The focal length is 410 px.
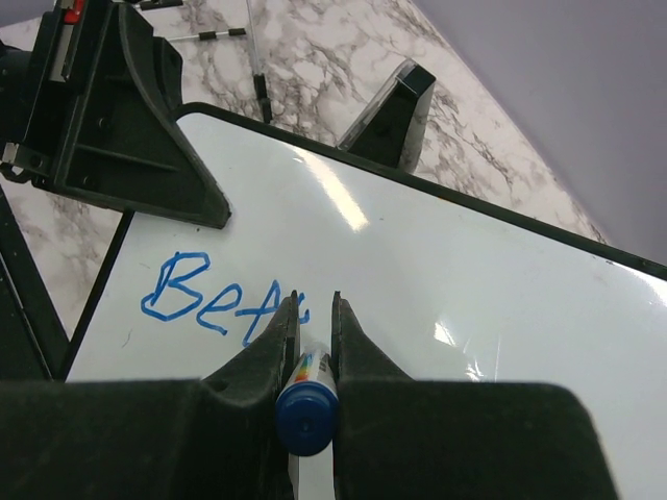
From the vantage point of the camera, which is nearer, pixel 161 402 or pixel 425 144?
pixel 161 402

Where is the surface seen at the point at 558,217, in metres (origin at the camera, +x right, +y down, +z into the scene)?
(0.339, -0.054, 0.622)

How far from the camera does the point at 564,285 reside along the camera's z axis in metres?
0.199

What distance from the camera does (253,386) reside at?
0.070 m

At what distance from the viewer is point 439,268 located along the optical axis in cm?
20.3

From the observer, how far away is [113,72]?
0.203m

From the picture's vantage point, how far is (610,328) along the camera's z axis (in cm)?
19.4

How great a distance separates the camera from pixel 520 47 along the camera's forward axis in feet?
1.984

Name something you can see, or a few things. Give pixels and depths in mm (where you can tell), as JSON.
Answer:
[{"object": "whiteboard", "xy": [490, 282], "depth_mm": 201}, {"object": "blue marker", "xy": [304, 418]}]

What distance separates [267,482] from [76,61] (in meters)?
0.212

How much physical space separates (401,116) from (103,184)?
314 millimetres

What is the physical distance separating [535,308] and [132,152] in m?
0.212

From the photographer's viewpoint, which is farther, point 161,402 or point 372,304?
point 372,304

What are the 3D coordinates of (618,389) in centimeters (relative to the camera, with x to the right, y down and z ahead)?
(13.2, 6.4, 19.0)

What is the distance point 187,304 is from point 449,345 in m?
0.131

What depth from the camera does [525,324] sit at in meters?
0.197

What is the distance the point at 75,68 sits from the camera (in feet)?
0.626

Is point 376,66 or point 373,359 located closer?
point 373,359
